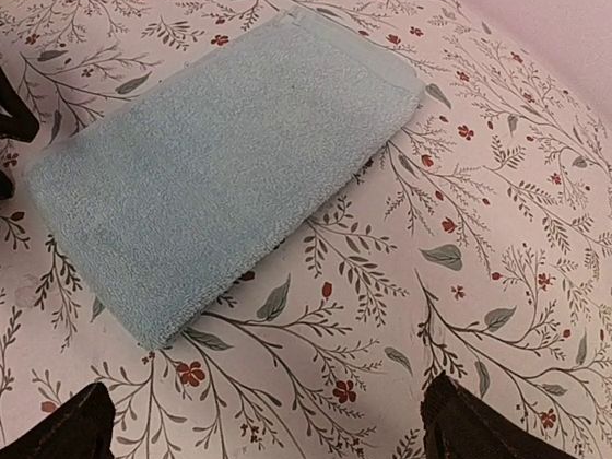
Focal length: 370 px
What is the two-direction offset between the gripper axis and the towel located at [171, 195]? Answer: Left by 0.059 m; up by 0.001 m.
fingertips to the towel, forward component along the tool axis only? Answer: Approx. 0.150 m.
